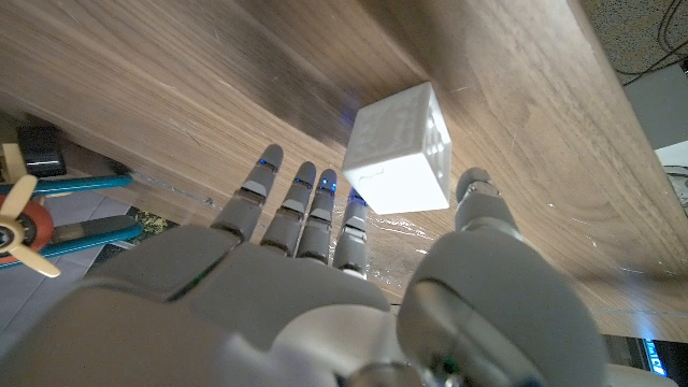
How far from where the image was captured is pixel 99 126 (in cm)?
28.4

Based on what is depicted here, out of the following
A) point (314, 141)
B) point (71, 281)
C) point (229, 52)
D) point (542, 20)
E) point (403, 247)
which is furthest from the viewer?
point (71, 281)

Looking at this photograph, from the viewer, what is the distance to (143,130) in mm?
269

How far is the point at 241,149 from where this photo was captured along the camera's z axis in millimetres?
255

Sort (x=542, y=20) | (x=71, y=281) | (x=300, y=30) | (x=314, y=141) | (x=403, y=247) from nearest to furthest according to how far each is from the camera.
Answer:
(x=542, y=20) → (x=300, y=30) → (x=314, y=141) → (x=403, y=247) → (x=71, y=281)

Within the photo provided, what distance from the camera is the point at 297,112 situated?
19.1 centimetres

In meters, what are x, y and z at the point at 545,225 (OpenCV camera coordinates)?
(0.201, 0.022, 0.244)

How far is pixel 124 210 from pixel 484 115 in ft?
2.436

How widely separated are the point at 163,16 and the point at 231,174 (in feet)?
0.593

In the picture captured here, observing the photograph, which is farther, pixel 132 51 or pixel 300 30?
pixel 132 51

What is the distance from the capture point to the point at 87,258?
1.672ft

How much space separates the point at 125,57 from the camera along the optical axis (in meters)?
0.184

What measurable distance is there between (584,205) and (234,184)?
15.13 inches

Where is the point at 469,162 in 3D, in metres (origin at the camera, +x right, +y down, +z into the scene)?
(0.098, -0.029, 0.194)

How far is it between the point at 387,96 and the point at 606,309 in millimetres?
537

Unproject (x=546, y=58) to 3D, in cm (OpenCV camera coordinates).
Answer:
(10.0, -6.7, 12.1)

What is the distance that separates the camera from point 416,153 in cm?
12.2

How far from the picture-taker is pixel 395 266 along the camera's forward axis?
0.482 metres

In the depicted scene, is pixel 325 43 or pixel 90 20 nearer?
pixel 325 43

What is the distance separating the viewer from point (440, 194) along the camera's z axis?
143 mm

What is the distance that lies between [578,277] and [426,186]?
35.0 cm

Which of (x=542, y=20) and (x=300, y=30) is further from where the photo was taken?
(x=300, y=30)
